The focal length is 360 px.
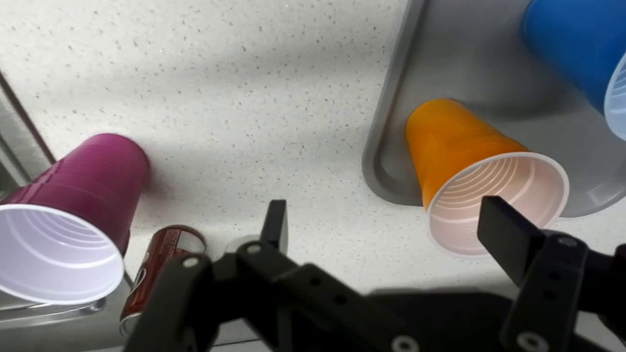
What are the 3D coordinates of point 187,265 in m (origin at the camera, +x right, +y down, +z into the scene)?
(-0.038, 0.027, 0.105)

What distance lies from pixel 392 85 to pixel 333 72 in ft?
0.163

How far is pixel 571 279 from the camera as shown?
0.289ft

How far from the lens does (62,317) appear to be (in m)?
0.446

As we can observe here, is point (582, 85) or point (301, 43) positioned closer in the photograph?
point (582, 85)

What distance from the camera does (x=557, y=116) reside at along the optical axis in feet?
1.110

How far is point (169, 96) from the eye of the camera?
0.974 ft

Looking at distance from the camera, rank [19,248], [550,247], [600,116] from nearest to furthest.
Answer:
[550,247], [19,248], [600,116]

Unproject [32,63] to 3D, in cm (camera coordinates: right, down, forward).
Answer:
(-21.7, -8.3, 27.2)

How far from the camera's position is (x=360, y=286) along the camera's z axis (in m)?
0.468

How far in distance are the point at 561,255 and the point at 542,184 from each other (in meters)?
0.169

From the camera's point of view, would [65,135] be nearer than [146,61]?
No

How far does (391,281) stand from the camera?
470 millimetres

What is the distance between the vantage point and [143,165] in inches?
12.43

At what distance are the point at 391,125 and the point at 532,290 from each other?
25.5 centimetres

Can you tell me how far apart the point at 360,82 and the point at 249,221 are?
188 millimetres

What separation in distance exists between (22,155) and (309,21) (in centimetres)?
27.4

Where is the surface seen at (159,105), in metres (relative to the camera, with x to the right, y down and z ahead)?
(-0.132, -0.056, 0.301)

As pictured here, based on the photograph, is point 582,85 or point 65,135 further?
point 65,135

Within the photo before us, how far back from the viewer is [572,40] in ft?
0.754

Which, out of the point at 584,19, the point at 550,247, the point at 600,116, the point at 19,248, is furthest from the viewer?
the point at 600,116

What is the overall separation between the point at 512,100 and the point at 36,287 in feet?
1.343

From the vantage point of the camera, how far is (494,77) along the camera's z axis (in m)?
0.309
